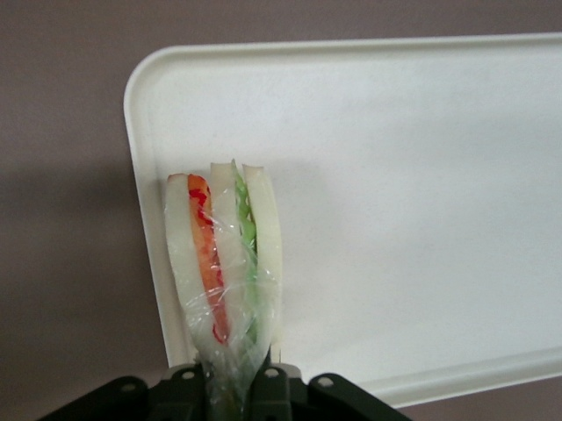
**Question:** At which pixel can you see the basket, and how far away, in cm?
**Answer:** This photo doesn't show any basket.

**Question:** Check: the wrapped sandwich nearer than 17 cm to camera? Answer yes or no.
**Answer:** yes

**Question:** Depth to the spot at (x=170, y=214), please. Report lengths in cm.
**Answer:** 14.4 cm

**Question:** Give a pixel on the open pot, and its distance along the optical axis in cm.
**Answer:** This photo doesn't show any open pot.

